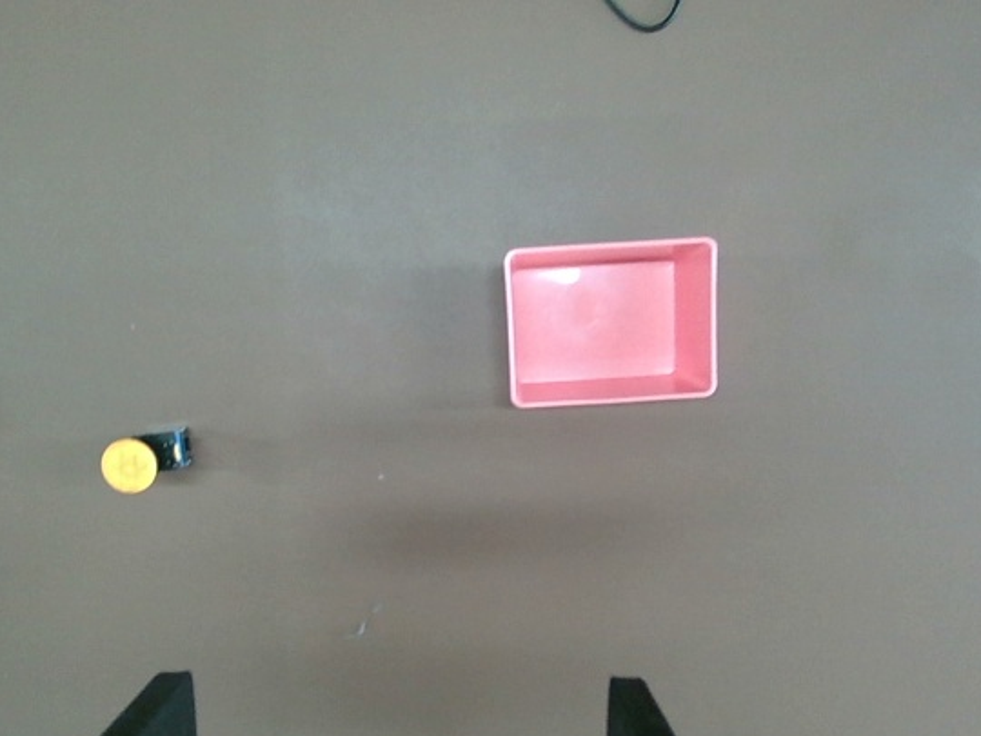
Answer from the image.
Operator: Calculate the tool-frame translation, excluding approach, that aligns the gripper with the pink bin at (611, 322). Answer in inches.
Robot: Go 5.4 in to the right and 4.1 in up.
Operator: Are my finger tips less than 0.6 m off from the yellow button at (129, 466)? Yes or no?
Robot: Yes.
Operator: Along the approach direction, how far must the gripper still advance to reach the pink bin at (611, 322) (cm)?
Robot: 40.4 cm forward.
